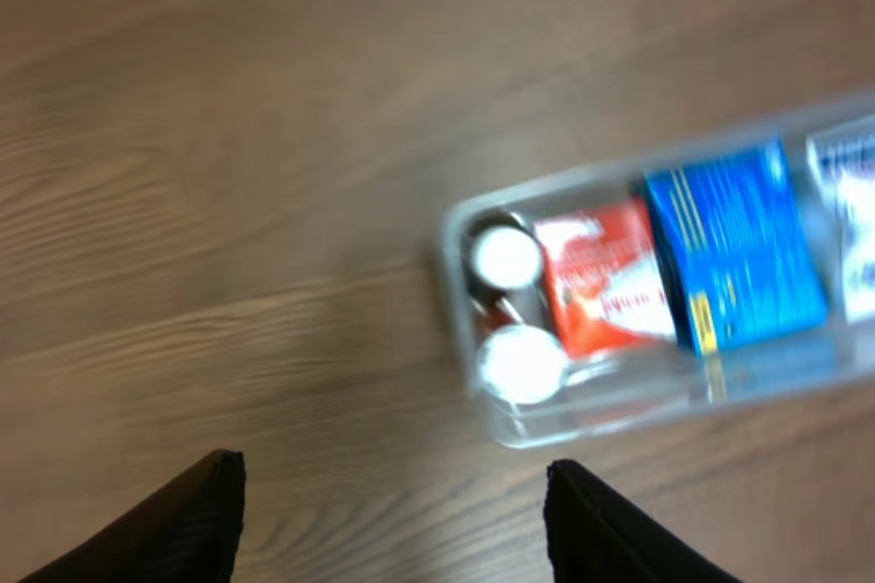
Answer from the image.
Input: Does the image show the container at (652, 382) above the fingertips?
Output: Yes.
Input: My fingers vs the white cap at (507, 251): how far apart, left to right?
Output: 55 millimeters to the right.
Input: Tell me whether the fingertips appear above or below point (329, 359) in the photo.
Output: Below.
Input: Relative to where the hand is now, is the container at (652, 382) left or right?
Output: Right.
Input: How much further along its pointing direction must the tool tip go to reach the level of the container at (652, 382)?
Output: 228 millimeters.
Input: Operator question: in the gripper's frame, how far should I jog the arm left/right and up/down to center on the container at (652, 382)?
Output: 181 millimeters to the right, 143 millimeters down.
